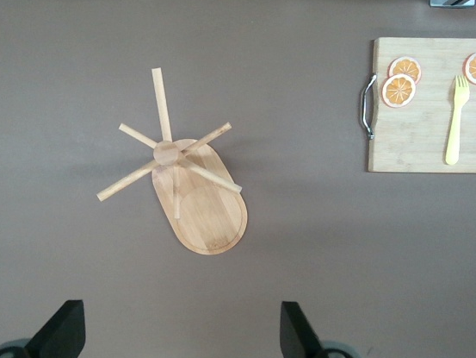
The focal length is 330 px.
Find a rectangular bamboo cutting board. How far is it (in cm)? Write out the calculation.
Position in the image: (411, 132)
Endpoints: (422, 38), (422, 172)
Size in the image = 172 - 38 = 134 px
Real size ≈ 23.8 cm
Depth = focal length * real size / size in the image = 330 * 23.8 / 134 = 58.6 cm
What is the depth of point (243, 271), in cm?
63.2
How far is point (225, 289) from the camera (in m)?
0.634
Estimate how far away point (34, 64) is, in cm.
59.3
